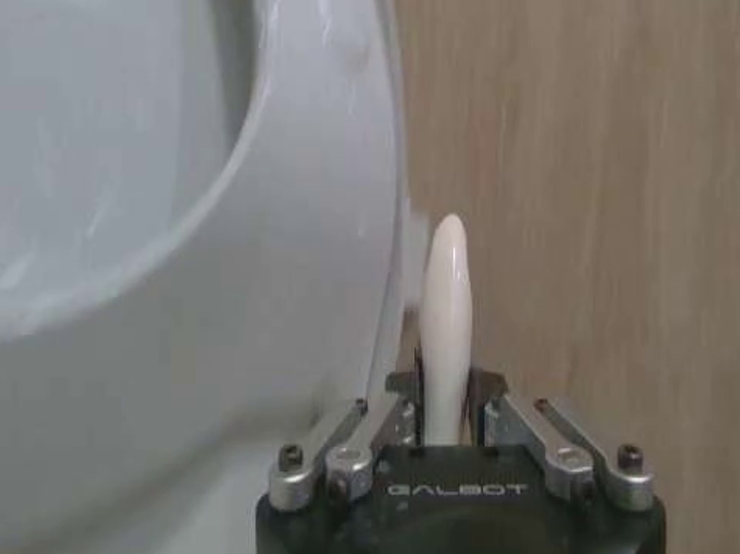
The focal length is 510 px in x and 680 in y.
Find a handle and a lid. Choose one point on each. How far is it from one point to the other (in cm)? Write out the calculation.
Handle: pixel (449, 299), depth ~ 20.7 cm
Lid: pixel (156, 162), depth ~ 24.8 cm
Gap in the image plane ~ 14.8 cm
Depth gap = 24.8 - 20.7 = 4.1 cm
Distance = sqrt(gap in the image plane**2 + depth gap**2) = sqrt(14.8**2 + 4.1**2) = 15.4 cm
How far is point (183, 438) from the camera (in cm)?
21.0
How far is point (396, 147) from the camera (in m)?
0.295
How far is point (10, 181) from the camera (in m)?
0.213
